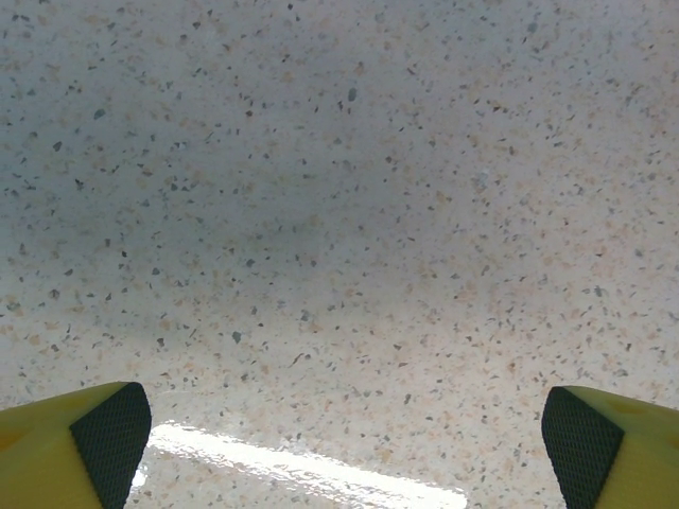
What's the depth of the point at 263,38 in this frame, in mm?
It's roughly 160mm from the lens.

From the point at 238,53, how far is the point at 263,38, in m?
0.012m

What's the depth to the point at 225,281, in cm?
15.8cm.

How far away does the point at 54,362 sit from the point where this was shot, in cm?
14.9cm or so.

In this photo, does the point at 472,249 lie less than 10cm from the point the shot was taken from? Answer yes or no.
no

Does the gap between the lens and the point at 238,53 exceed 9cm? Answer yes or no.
yes

